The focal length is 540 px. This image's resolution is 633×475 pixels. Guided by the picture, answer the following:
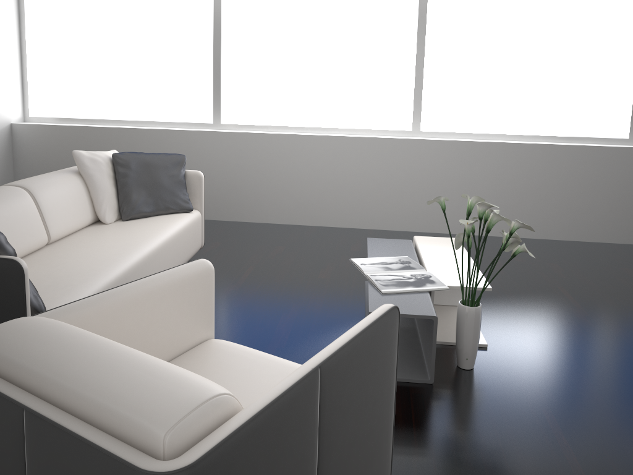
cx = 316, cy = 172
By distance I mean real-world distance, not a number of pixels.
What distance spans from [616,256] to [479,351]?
95.3 inches

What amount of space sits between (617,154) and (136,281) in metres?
4.49

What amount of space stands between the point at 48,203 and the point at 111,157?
2.46 feet

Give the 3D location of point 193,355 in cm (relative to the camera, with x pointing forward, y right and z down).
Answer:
(180, -41, 61)

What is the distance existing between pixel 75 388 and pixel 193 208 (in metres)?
2.93

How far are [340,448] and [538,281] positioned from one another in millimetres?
2895

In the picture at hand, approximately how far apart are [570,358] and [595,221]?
258 cm

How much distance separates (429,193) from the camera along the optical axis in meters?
5.03

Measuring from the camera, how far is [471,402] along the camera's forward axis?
2266 millimetres

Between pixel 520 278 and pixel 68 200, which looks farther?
pixel 520 278

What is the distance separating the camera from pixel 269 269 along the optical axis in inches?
153

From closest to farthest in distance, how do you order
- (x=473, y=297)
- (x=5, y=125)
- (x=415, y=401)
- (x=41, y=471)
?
(x=41, y=471)
(x=415, y=401)
(x=473, y=297)
(x=5, y=125)

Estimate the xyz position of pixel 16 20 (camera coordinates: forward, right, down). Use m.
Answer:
(5.46, -3.00, -1.52)

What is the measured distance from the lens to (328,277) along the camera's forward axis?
376 cm

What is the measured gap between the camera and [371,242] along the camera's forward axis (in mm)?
3512

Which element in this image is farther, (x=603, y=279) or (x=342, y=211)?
(x=342, y=211)

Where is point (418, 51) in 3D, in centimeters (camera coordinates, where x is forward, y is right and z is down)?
(507, 95, -113)

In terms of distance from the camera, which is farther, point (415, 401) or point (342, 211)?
point (342, 211)

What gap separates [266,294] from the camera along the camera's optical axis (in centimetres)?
341

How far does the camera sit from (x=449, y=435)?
2036 millimetres

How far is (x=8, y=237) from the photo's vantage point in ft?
8.89

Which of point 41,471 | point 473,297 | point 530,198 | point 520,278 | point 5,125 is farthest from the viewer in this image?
point 5,125

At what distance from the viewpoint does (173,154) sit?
402 cm
